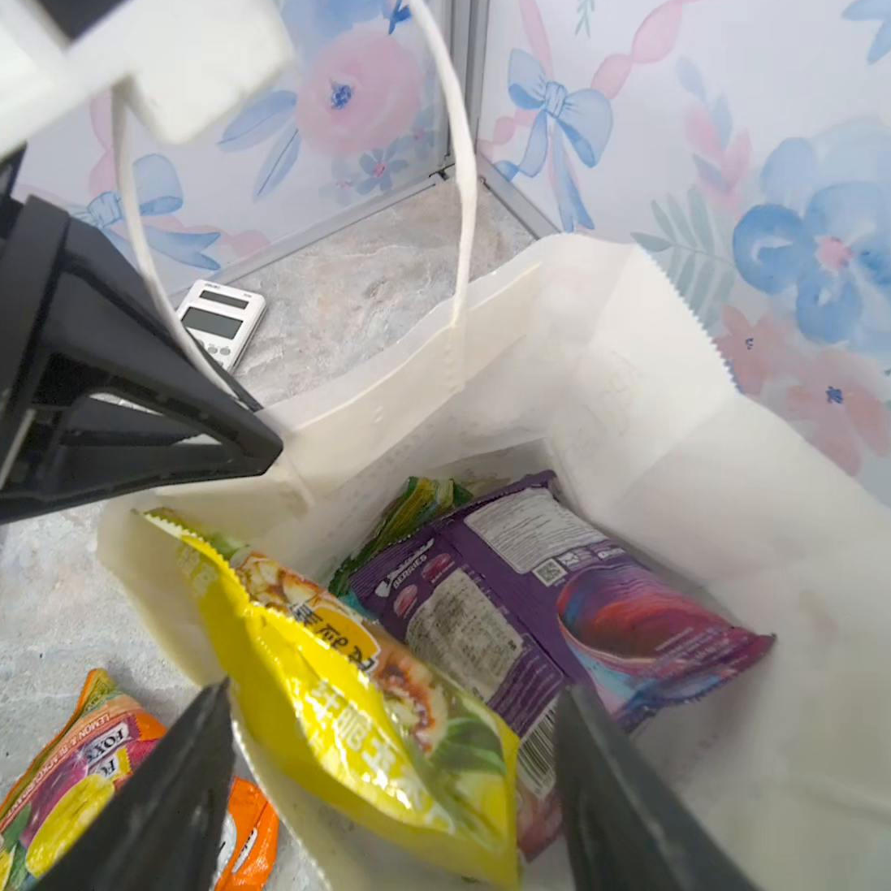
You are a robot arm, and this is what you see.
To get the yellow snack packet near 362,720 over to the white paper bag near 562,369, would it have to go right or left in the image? right
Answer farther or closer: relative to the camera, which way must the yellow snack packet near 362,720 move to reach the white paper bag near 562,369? farther
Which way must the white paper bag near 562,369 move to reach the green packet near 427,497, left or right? left
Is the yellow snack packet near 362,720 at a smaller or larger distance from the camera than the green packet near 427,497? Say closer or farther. closer
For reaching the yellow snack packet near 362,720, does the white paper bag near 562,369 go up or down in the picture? down
